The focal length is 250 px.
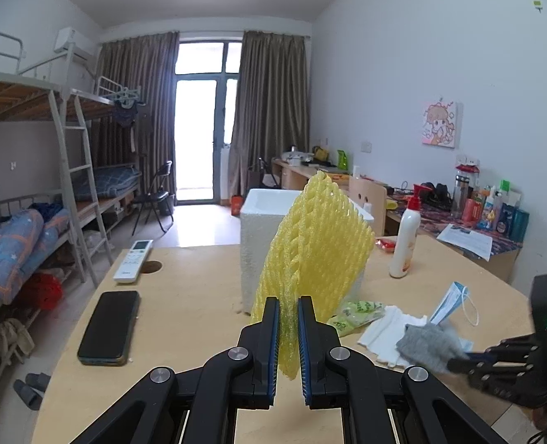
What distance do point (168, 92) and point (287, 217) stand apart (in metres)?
3.830

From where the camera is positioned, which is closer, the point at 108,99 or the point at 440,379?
the point at 440,379

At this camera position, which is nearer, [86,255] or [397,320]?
[397,320]

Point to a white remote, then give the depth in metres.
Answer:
(135, 260), 0.468 metres

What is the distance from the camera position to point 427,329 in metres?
0.277

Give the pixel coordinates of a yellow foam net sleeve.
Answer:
(318, 240)

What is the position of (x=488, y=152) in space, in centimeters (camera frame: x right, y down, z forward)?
(111.1, -39.1, 94.0)

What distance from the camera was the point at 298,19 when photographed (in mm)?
3079

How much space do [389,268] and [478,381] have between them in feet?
1.129

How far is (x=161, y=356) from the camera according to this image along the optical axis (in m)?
0.269

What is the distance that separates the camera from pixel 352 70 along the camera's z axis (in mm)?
2253

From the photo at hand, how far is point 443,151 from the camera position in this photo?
1268 millimetres

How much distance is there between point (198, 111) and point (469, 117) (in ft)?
11.230

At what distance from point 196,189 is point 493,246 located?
12.242ft

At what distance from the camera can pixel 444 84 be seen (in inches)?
45.43

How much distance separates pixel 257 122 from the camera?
344.2 cm

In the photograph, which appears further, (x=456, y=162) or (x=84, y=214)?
(x=84, y=214)

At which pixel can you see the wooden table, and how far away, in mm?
(186,281), 447 mm

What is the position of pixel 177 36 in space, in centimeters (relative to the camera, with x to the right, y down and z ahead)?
(-144.9, -276.6, 281.4)

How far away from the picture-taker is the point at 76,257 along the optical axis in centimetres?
149.7

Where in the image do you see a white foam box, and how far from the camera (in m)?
[261,215], 0.312 m

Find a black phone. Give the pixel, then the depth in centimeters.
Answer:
[109, 326], 28.9 centimeters
